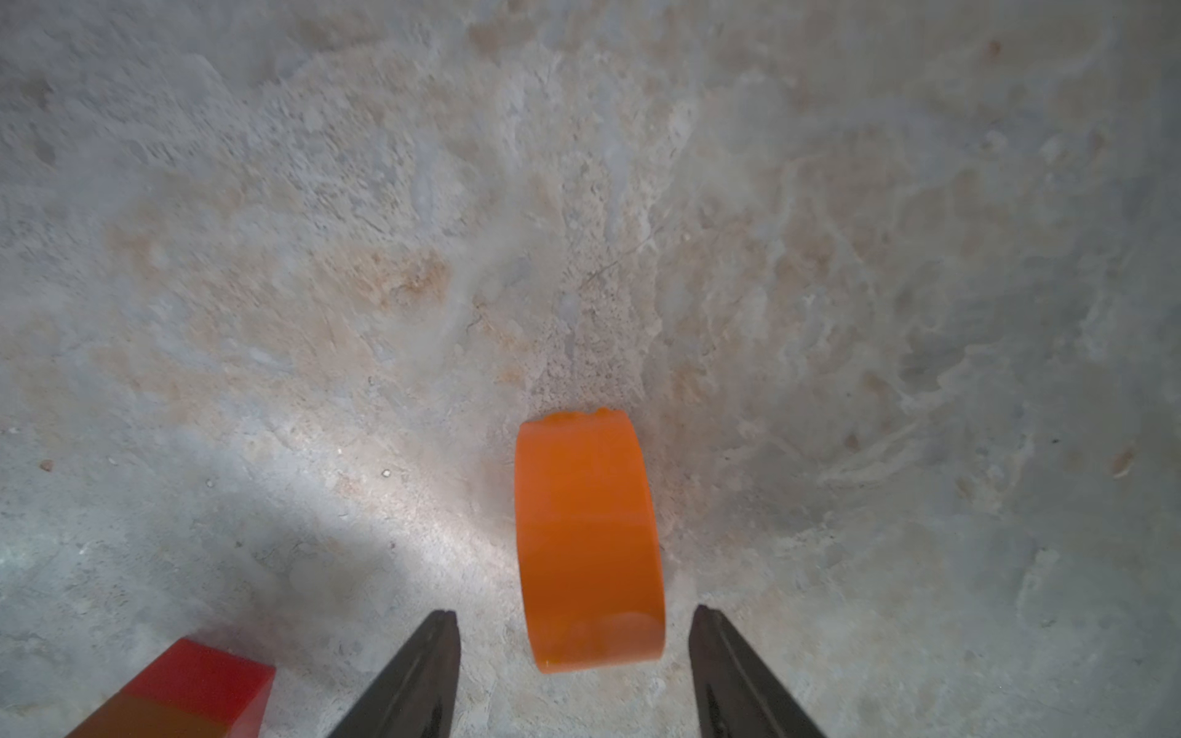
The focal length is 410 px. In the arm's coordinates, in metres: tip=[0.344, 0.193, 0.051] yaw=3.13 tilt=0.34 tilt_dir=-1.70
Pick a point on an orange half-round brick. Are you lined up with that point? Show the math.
Orange half-round brick: at (585, 530)
Where the gripper would land: (574, 613)
Error right in the picture ≈ 0.003 m
Error up in the picture ≈ 0.019 m
Picture right, in the arm's axes = (cos(yaw), sin(yaw)) = (cos(3.13), sin(3.13)) = (-1.000, 0.012)
Picture up, in the arm's axes = (-sin(yaw), cos(yaw)) = (-0.012, -1.000)
Move = error right × picture right + error up × picture up = 0.003 × (-1.000, 0.012) + 0.019 × (-0.012, -1.000) = (-0.003, -0.019) m
Target = tip + move = (0.344, 0.193) + (-0.003, -0.019) = (0.341, 0.174) m
Length of the move = √((-0.003)² + (-0.019)²) = 0.019 m
Lined up (within 0.02 m)? 0.019 < 0.02, so yes
